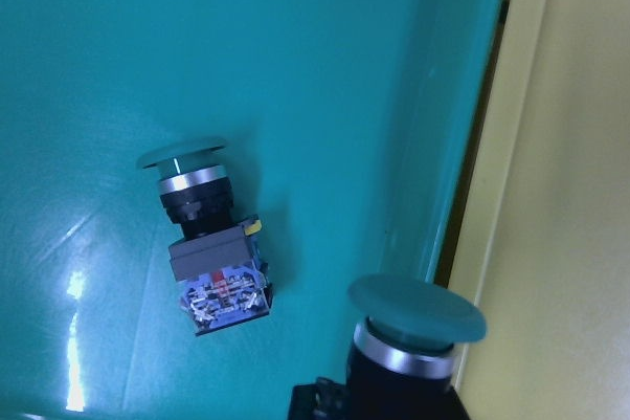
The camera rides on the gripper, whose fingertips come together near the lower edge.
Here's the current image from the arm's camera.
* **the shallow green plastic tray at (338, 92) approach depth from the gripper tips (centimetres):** 6.5
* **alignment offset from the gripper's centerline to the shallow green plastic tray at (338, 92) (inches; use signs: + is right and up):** [-0.4, 4.5]
